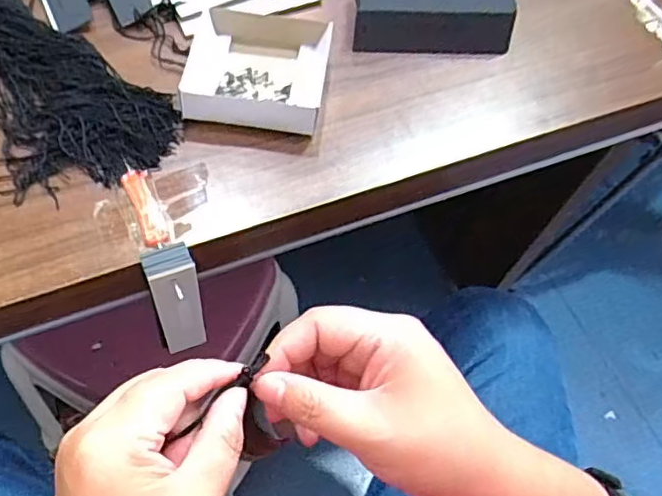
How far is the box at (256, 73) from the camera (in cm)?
47.8
